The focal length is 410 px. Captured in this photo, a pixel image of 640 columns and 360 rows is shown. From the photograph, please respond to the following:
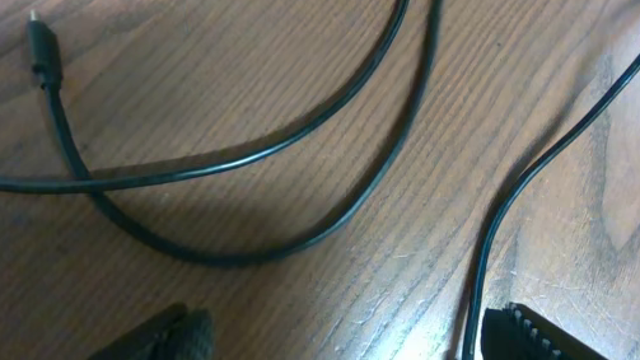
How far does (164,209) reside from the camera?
0.538ft

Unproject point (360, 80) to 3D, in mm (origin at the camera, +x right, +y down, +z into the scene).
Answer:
(19, -44, 185)

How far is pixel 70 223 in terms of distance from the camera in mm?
159

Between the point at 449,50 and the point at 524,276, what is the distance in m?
0.111

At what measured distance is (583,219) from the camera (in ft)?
0.600

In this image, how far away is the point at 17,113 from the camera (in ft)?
0.547

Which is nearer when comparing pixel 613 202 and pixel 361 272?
pixel 361 272

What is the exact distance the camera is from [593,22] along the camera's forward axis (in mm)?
211

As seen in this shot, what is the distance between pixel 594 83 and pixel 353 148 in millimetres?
134

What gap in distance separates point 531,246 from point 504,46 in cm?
9.9

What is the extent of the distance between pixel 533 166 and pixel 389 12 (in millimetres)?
100

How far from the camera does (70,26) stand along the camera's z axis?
178 mm

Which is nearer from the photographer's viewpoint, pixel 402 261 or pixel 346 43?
pixel 402 261

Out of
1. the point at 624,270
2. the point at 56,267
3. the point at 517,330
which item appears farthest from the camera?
the point at 624,270

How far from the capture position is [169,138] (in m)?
0.171

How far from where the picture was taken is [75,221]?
0.522 ft

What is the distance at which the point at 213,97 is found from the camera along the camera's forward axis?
0.177m

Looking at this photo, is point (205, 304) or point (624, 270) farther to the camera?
point (624, 270)

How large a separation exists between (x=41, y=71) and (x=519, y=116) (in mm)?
206

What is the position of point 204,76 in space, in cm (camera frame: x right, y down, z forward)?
(-4.9, -4.4, 17.9)

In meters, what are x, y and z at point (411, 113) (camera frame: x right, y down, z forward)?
(0.042, -0.030, 0.184)

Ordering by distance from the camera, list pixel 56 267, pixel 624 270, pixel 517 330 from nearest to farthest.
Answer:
pixel 517 330 < pixel 56 267 < pixel 624 270
